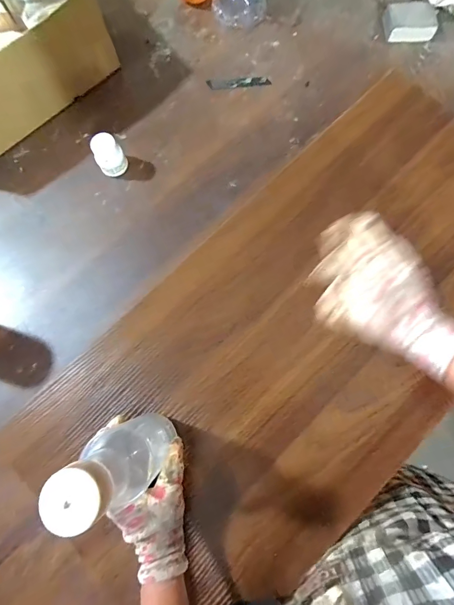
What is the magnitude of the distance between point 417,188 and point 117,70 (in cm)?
48.8

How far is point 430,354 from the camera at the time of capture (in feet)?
1.23

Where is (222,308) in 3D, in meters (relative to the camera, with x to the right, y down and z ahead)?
(-0.005, 0.009, 0.455)

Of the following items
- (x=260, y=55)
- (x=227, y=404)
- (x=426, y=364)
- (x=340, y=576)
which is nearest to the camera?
(x=340, y=576)

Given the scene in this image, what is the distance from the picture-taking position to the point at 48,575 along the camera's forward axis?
1.312 feet

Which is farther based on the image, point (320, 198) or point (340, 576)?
point (320, 198)

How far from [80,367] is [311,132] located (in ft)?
1.53

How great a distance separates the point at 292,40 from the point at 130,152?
12.37 inches

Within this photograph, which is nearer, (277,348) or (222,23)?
(277,348)

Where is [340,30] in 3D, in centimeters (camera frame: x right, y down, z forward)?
(17.9, -42.9, 53.8)

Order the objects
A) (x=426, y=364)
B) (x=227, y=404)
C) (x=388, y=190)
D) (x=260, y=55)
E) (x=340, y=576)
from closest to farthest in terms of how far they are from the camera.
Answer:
(x=340, y=576), (x=426, y=364), (x=227, y=404), (x=388, y=190), (x=260, y=55)

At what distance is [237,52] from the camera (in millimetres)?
542

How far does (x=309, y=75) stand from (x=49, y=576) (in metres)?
0.76

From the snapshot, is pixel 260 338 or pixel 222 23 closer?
pixel 260 338

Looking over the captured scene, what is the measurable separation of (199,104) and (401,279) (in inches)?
15.43

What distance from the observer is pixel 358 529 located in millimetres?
386

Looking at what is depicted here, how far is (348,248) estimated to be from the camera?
1.458ft

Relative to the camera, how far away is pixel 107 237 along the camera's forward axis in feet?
1.60

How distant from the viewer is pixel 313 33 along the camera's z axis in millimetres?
540

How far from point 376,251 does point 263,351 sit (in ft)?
0.63

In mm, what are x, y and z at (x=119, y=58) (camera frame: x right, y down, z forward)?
(-169, -386, 540)

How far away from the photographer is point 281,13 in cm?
55.2

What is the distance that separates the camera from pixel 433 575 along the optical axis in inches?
8.52
